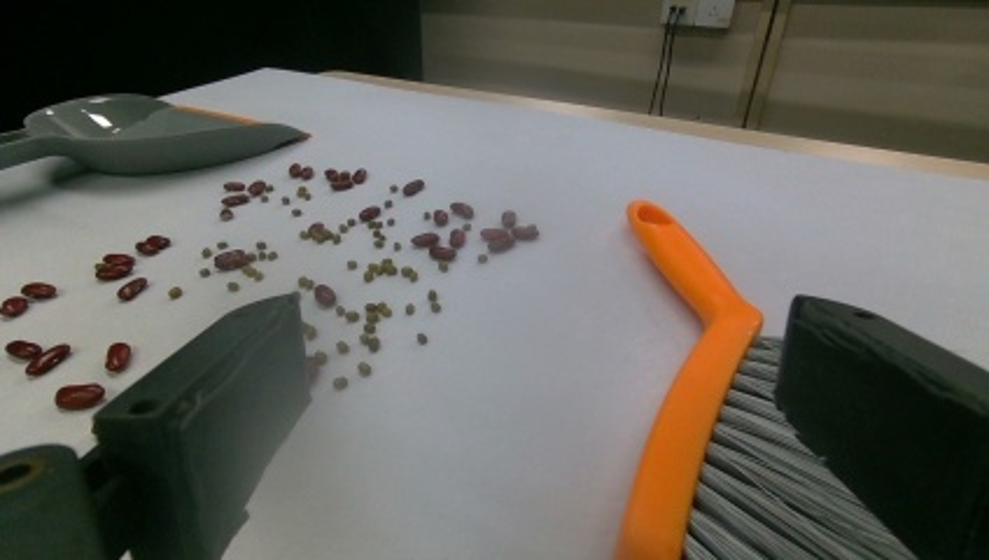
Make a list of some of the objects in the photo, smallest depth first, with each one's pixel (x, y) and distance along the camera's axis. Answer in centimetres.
1. red kidney bean: [71, 397]; 18.1 cm
2. red kidney bean: [117, 358]; 19.8 cm
3. red kidney bean: [54, 355]; 20.2 cm
4. red kidney bean: [323, 295]; 22.8 cm
5. red kidney bean: [127, 292]; 23.6 cm
6. red kidney bean: [33, 290]; 23.9 cm
7. red kidney bean: [110, 271]; 25.2 cm
8. red kidney bean: [437, 253]; 25.7 cm
9. red kidney bean: [232, 260]; 25.8 cm
10. red kidney bean: [423, 239]; 26.7 cm

